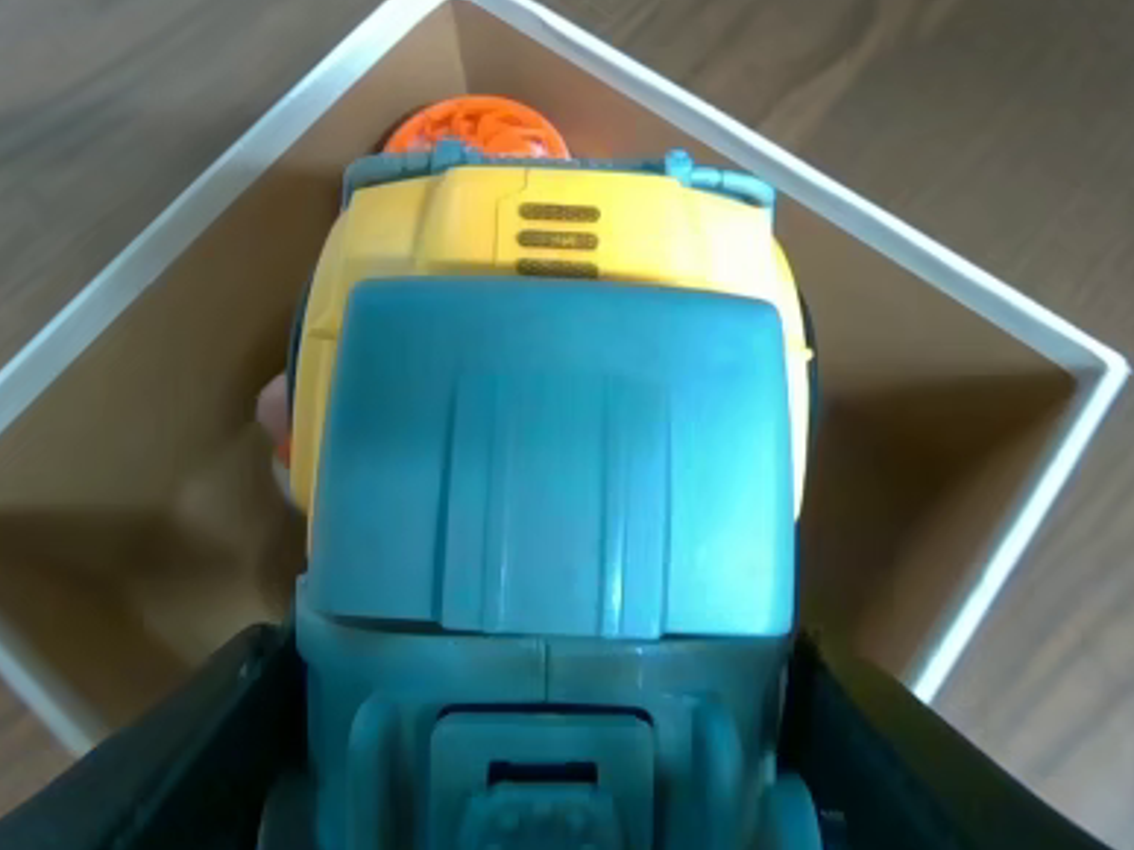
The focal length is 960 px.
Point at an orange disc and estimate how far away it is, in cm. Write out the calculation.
Position in the image: (490, 121)
Edge pixels: (407, 121), (553, 128)
Apparent size = √((553 − 407)² + (128 − 121)²) = 146 px
Real size ≈ 3.9 cm
Distance from the camera = focal length × real size ÷ apparent size = 960 × 3.9 ÷ 146 = 25.6 cm
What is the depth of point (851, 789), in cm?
7.8
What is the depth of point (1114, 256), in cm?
30.8
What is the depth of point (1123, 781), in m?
0.250
